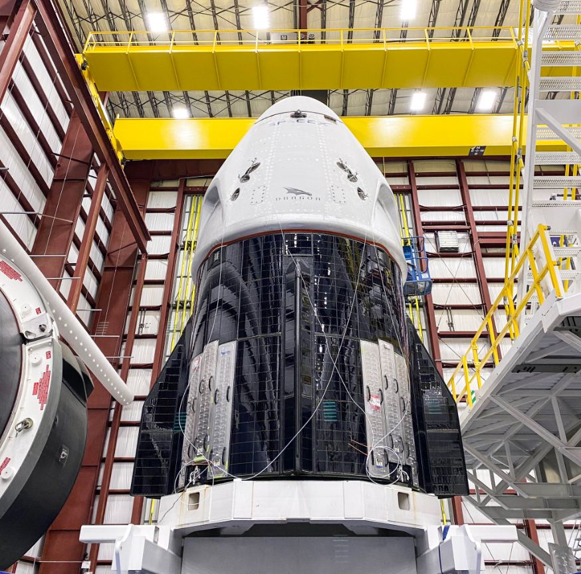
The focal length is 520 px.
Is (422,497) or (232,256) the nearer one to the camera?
(422,497)

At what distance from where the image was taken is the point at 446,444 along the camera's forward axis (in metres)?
6.38

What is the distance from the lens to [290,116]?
7938mm

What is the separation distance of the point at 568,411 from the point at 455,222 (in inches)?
394

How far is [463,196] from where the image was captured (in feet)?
61.0

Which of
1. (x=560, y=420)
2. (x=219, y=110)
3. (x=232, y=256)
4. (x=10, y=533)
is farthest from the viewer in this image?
(x=219, y=110)

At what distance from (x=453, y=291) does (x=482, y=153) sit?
4.72m

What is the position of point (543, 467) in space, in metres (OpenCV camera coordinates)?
(5.08, 3.62, 10.45)

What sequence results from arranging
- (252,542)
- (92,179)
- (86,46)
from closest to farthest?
1. (252,542)
2. (86,46)
3. (92,179)

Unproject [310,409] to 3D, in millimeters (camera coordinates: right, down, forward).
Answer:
(200, 1209, 5129)

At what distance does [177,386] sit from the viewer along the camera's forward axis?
7133 millimetres

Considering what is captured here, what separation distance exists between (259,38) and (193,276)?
50.1 ft

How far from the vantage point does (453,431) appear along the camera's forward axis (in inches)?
257

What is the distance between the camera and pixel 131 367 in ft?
52.1

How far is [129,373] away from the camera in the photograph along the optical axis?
15.9 meters

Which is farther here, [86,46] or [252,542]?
[86,46]

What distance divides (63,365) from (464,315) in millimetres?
14028

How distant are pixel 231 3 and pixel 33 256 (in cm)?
1225

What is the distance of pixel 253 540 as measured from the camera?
200 inches

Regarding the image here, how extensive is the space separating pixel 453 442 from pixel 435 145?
12.7m

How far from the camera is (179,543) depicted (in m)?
5.16

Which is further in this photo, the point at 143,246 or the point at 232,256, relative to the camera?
the point at 143,246

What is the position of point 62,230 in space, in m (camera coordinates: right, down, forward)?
(-5.49, -1.35, 12.55)
